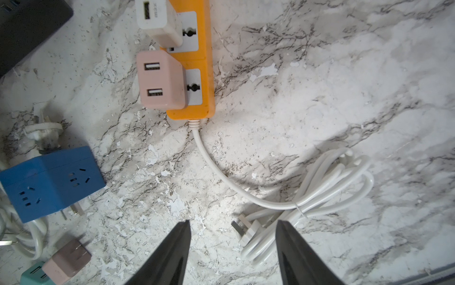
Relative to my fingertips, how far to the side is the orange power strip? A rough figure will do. left by 24 mm
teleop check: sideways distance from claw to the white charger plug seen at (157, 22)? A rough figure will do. left by 58 mm
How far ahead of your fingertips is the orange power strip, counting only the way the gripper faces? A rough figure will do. 117 mm
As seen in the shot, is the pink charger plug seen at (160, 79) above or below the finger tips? above
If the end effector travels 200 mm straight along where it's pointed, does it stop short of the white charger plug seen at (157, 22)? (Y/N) N
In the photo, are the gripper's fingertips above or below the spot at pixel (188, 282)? above
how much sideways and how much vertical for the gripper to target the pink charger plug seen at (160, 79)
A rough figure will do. left by 55 mm; up by 73 mm
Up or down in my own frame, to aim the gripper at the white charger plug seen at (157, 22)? up
